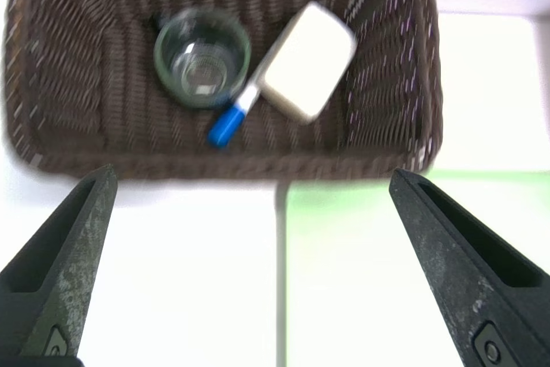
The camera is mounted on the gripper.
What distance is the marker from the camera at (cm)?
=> 33.2
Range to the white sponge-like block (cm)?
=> 32.3
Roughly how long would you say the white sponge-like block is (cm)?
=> 9.6
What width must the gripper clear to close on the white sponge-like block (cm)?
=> 6.6
